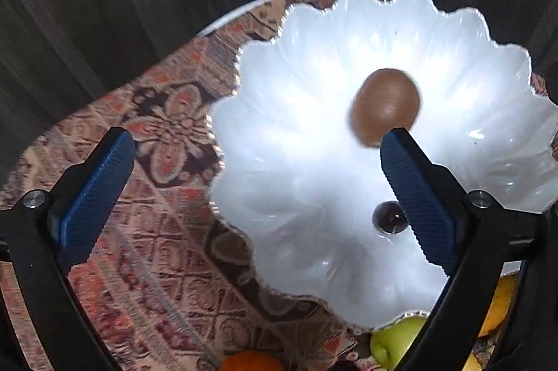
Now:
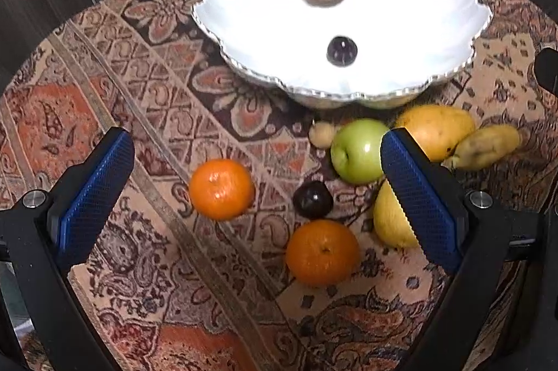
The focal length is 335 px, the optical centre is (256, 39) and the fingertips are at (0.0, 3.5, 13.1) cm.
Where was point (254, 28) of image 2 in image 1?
[287, 174]
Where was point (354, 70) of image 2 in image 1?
[404, 236]
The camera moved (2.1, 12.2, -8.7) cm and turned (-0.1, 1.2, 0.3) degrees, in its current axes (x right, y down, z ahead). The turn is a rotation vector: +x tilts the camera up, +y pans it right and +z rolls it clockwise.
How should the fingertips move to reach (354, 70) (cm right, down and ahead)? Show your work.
Match in image 1: (404, 236)
Lens distortion: too large to triangulate
Depth by eye ~ 29.4 cm
Right of the camera ~ 8.9 cm
Down from the camera ~ 2.8 cm
From the fingertips = (right, down, depth) - fingertips = (8.9, 2.8, 29.4) - (0.0, 3.5, 13.1) = (8.9, -0.7, 16.3) cm
Between the fingers? no
